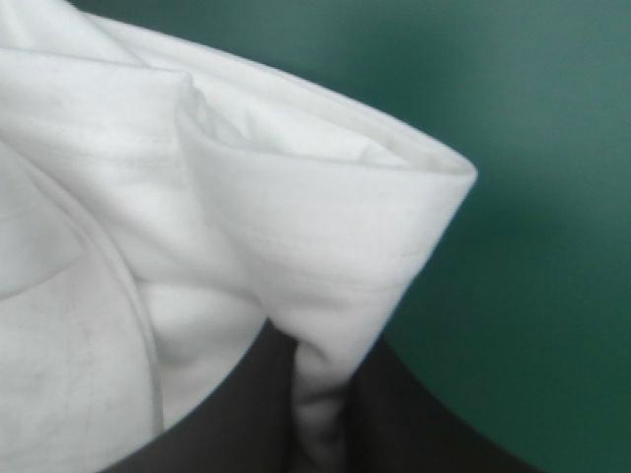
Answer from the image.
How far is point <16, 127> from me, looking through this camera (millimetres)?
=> Somewhere near 133 mm.
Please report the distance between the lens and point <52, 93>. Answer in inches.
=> 5.0 in or so.
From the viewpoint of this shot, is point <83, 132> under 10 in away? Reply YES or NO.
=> YES
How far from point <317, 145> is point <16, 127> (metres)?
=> Roughly 0.082 m.
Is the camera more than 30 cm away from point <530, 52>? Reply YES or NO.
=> NO
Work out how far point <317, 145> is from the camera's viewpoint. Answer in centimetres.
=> It's roughly 12.6 cm from the lens.
